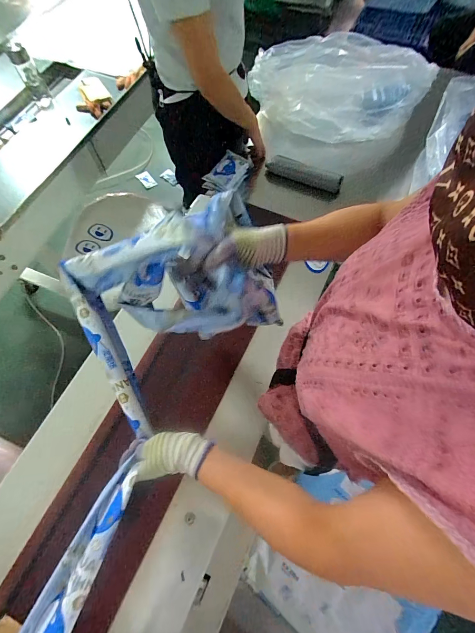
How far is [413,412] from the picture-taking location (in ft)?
0.674

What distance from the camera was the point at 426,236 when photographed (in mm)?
245

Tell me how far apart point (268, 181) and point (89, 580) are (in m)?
0.994

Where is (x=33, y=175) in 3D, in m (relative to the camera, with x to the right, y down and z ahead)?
(-0.719, -0.496, 1.033)

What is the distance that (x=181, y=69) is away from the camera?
0.705 meters

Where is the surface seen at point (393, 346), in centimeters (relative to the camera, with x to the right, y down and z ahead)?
(12.6, 2.5, 23.7)

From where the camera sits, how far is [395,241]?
0.959 feet

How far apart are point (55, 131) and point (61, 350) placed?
3.419 feet

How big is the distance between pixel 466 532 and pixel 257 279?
460 millimetres

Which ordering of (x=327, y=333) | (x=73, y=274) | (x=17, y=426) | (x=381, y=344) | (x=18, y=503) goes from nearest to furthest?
1. (x=381, y=344)
2. (x=327, y=333)
3. (x=73, y=274)
4. (x=18, y=503)
5. (x=17, y=426)

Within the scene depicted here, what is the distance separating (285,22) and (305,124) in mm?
1825

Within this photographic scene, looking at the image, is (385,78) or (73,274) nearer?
(73,274)

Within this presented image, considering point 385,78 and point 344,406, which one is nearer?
point 344,406

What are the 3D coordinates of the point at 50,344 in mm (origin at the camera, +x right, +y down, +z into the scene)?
(-976, 147, 1517)

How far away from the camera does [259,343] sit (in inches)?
25.84

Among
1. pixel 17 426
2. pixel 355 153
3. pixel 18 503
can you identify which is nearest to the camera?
pixel 18 503

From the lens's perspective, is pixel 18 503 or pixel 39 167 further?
pixel 39 167

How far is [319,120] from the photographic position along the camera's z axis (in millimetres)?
986

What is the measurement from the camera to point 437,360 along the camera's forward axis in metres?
0.200

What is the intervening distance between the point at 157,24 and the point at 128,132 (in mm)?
519

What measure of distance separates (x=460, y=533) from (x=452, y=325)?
0.120 m

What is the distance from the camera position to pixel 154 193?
1.897 meters

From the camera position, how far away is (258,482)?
1.232 feet
